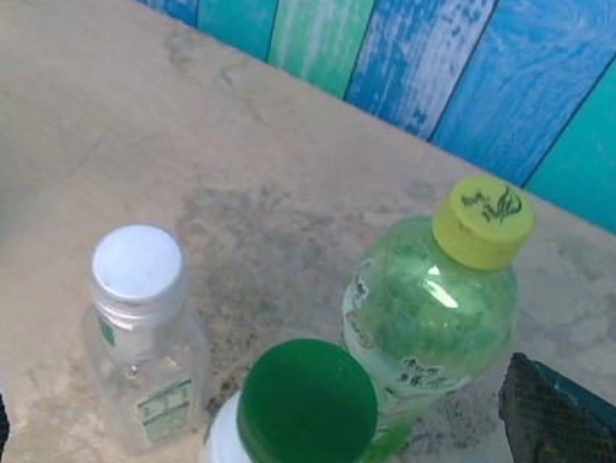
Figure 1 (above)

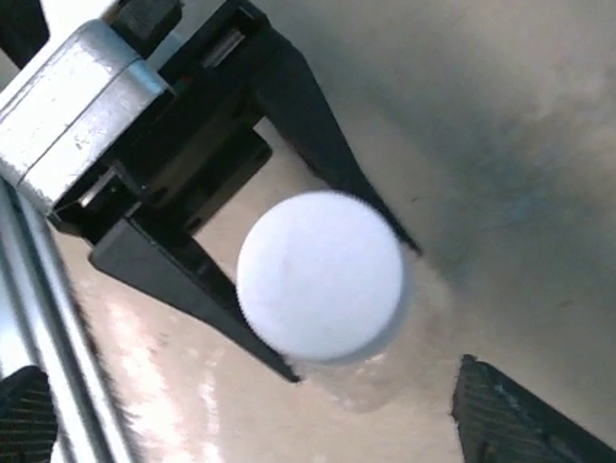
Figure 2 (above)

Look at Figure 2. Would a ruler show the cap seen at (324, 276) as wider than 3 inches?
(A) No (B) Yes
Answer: A
